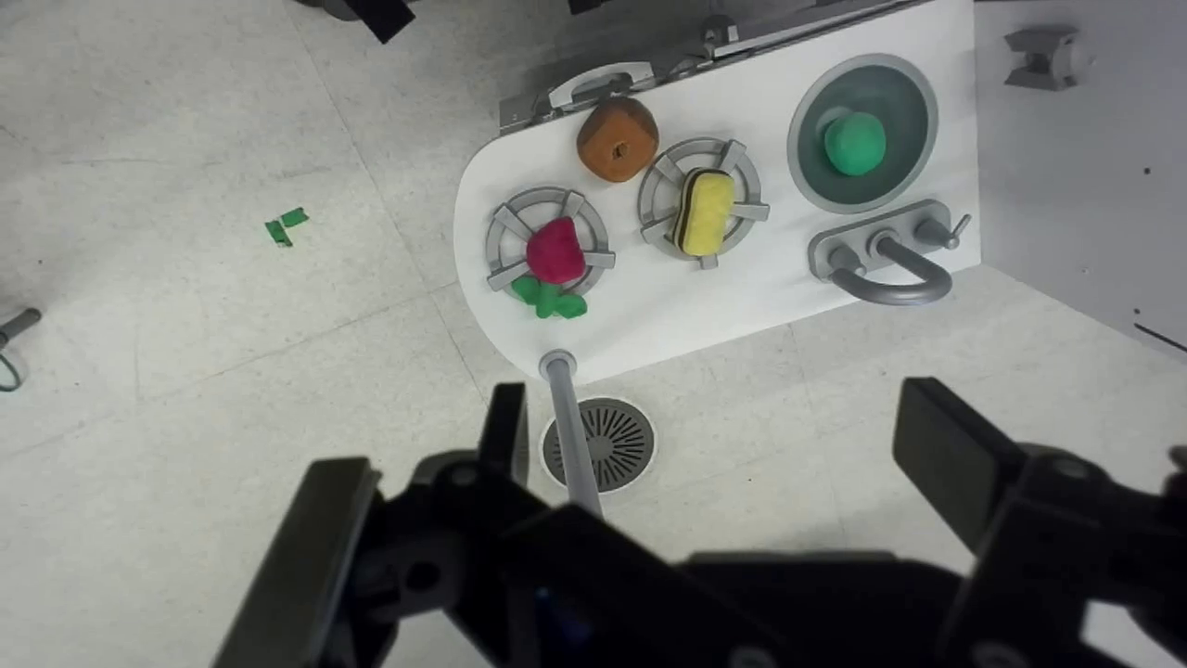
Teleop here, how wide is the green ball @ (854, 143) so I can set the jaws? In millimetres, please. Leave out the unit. 64
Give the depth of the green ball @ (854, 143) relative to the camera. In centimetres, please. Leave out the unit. 71
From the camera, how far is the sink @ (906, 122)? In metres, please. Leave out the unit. 0.72
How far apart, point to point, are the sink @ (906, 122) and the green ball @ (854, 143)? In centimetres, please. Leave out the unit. 6
